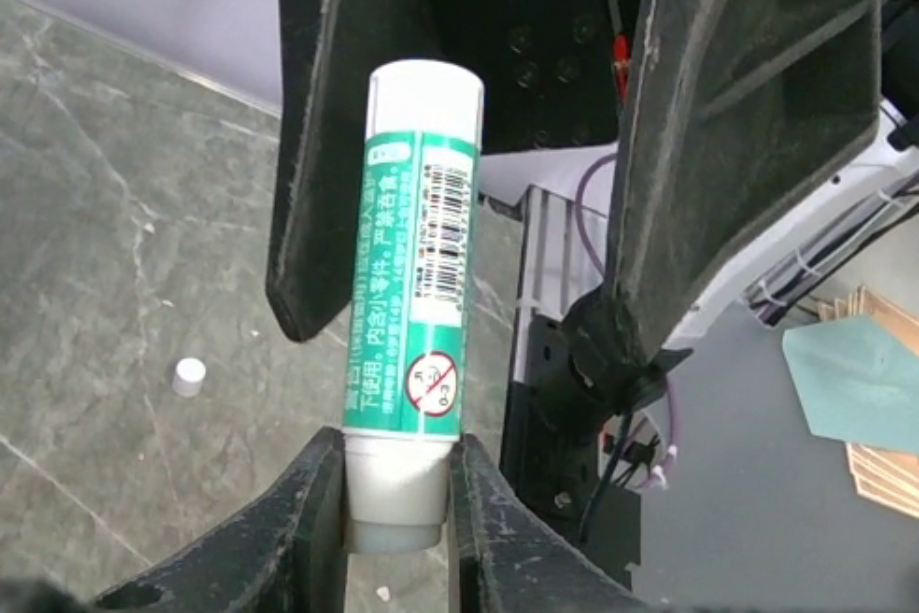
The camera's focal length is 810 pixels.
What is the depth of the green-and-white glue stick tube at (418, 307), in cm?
13.0
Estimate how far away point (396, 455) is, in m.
0.129
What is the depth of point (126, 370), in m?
0.557
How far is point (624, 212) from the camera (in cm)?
10.8
